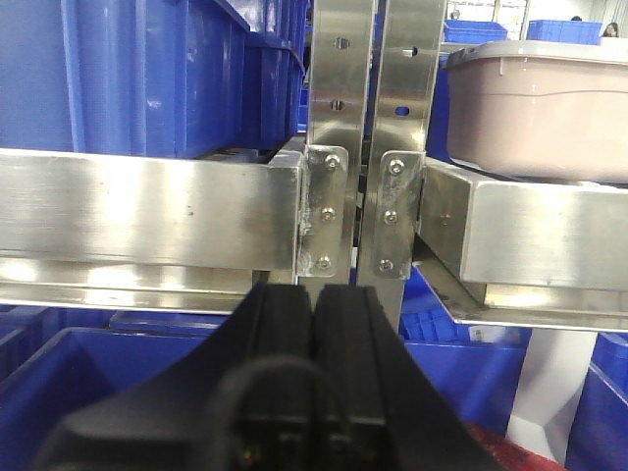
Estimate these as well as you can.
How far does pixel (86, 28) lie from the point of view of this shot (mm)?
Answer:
306
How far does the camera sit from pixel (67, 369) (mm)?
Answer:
794
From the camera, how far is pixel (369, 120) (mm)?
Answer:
413
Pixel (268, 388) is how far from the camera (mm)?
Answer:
75
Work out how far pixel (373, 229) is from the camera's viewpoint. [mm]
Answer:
429
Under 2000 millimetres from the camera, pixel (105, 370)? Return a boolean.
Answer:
true
